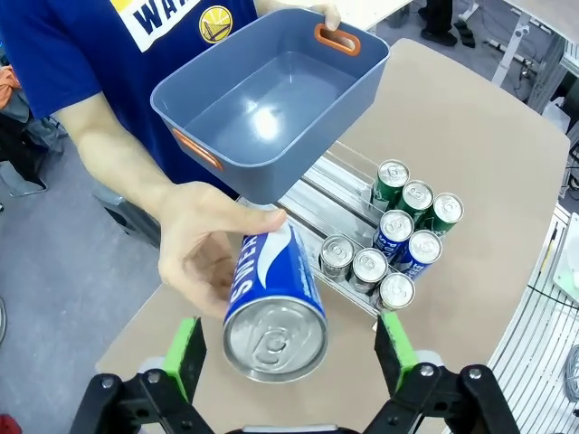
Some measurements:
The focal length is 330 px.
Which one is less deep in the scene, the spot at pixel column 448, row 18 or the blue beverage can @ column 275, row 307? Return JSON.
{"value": "blue beverage can @ column 275, row 307"}

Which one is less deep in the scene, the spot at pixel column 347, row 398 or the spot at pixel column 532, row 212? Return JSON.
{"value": "spot at pixel column 347, row 398"}

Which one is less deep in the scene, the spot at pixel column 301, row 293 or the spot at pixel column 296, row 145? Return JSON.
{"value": "spot at pixel column 301, row 293"}

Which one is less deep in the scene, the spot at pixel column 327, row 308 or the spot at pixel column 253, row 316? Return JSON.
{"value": "spot at pixel column 253, row 316"}

